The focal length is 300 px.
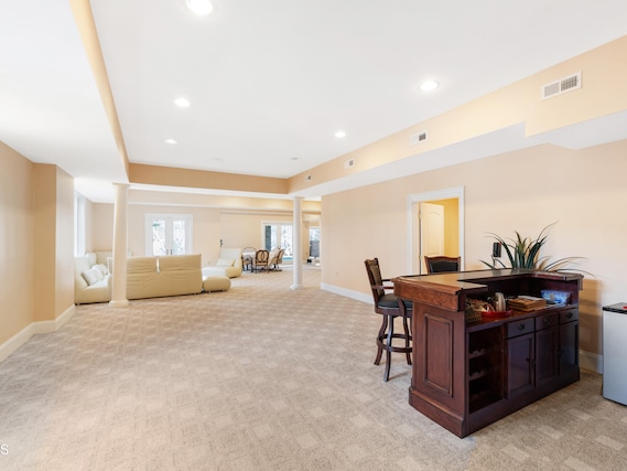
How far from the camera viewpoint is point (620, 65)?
7.12ft

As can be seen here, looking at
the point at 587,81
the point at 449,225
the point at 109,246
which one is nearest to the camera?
the point at 587,81

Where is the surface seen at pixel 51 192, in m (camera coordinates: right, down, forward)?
(-3.81, -0.63, 4.58)

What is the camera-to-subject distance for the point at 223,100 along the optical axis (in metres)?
3.40

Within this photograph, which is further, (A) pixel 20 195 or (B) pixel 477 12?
(A) pixel 20 195

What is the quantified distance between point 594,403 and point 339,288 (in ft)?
16.8

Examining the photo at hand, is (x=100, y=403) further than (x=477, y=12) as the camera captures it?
Yes

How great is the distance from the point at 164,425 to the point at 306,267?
11.3 meters

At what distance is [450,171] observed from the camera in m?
4.60

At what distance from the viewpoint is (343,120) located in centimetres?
386

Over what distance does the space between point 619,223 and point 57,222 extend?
7102 mm

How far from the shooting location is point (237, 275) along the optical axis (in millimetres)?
10386

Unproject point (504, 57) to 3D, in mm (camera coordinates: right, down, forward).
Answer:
(1587, -1471, 2447)

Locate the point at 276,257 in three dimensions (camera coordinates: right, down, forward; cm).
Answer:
(-148, 90, 1233)

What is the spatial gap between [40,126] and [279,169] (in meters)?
4.18

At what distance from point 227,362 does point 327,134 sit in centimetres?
324

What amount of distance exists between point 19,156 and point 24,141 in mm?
708

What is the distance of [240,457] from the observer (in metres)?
1.92

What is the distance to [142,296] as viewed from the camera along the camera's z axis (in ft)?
22.5

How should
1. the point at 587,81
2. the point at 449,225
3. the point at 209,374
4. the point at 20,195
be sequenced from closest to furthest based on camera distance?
the point at 587,81, the point at 209,374, the point at 20,195, the point at 449,225

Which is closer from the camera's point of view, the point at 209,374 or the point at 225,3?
the point at 225,3

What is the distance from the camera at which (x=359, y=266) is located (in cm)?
660

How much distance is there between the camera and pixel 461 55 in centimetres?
244
